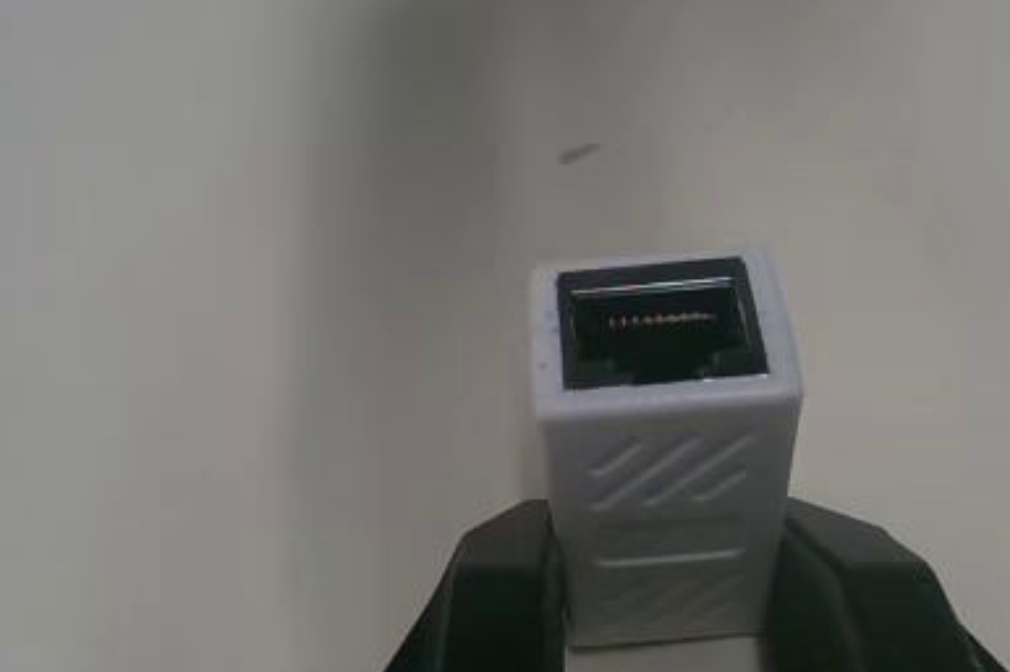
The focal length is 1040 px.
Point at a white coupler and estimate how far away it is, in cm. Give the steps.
Pixel: (663, 424)
Opposite edges: (545, 461), (793, 438)
Size in pixels = √((793 - 545)² + (461 - 438)²) = 249 px
Physical size ≈ 1.9 cm
Distance = focal length · physical size / size in pixels = 1040 · 1.9 / 249 = 7.9 cm
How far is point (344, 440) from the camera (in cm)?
11.9
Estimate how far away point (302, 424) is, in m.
0.121
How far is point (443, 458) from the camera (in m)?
0.116
